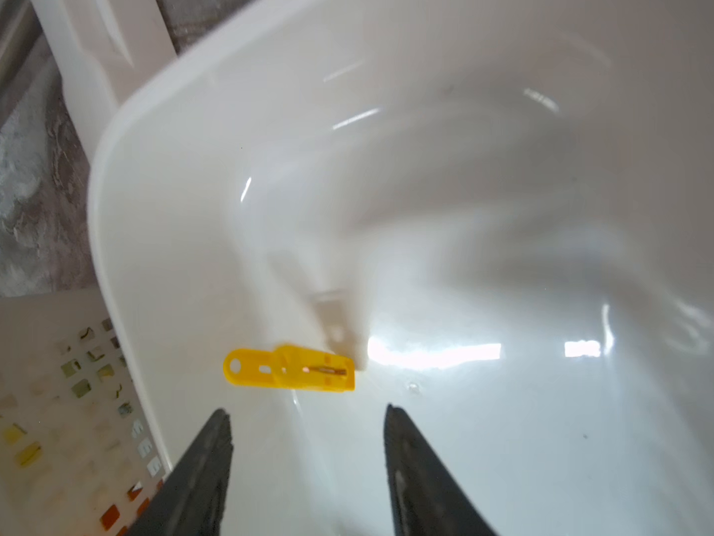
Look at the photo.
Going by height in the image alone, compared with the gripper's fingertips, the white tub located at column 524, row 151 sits higher.
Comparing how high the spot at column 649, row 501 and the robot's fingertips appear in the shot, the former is lower.
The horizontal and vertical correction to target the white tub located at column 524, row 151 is 6 cm right and 6 cm up.
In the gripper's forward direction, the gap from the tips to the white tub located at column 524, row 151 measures 4 cm.
